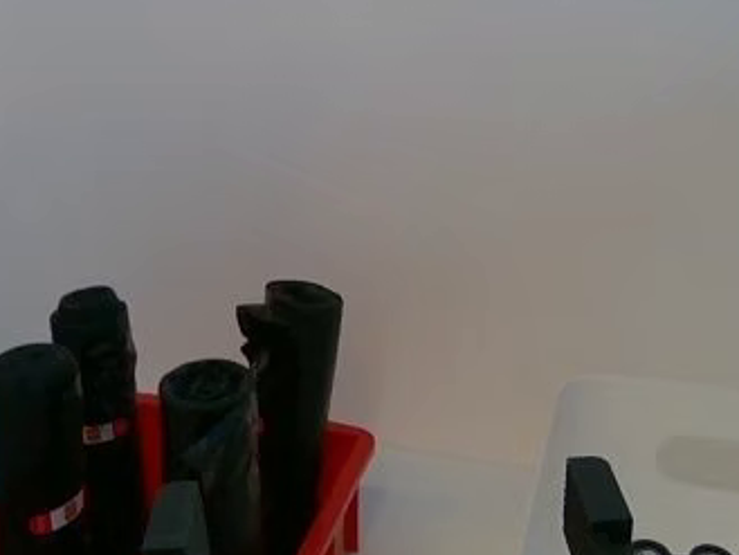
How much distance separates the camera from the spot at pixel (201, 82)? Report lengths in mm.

579

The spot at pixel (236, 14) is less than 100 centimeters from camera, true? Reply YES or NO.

YES

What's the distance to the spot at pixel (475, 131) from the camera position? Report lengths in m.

0.537

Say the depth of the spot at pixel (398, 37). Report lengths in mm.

529

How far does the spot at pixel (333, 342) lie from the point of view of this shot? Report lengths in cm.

46.6

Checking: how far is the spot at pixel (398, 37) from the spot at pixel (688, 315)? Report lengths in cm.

24.4

